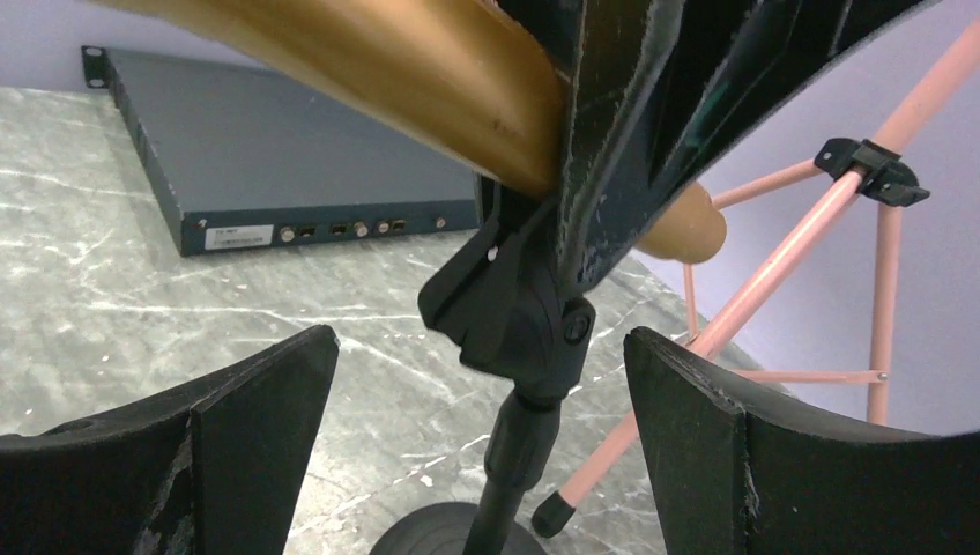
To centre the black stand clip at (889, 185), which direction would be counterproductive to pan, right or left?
Left.
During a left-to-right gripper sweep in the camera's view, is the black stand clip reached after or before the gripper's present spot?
After.
